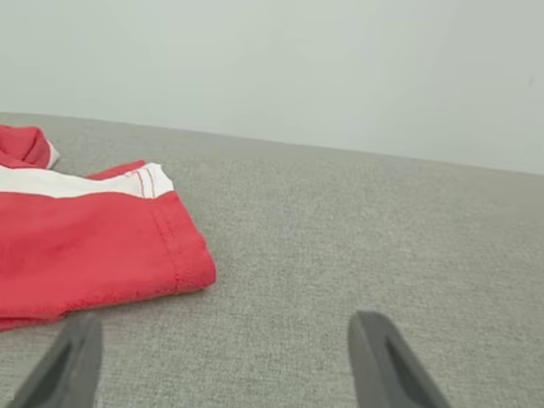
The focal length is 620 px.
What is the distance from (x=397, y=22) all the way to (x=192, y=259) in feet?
1.409

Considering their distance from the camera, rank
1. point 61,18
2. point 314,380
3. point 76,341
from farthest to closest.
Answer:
point 61,18
point 314,380
point 76,341

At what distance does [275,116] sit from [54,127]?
0.831 ft

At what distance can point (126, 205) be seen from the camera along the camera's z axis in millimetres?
302

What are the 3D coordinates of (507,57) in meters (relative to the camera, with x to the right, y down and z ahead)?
(0.222, -0.135, 0.631)

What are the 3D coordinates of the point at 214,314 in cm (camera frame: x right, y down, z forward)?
(-2.4, 4.7, 25.9)

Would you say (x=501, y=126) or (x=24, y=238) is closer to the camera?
(x=24, y=238)

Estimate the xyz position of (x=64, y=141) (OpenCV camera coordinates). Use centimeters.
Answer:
(-14.6, -4.4, 43.3)

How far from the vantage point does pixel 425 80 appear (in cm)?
63.9

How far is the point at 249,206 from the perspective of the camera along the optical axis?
35.4 centimetres

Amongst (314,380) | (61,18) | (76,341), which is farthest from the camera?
(61,18)

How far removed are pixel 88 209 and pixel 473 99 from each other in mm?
467

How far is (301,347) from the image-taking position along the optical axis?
9.77 inches

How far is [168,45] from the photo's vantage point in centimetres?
62.8

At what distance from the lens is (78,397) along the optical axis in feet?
0.277

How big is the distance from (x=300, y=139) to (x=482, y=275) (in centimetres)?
37.0

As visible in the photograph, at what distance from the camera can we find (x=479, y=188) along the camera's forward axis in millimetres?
429

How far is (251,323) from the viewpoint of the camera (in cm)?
25.7

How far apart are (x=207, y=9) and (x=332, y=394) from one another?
0.471 meters

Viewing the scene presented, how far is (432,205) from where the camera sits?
38.6cm

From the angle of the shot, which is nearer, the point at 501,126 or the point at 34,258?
the point at 34,258

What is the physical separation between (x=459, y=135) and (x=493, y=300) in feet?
1.285

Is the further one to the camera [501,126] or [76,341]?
[501,126]
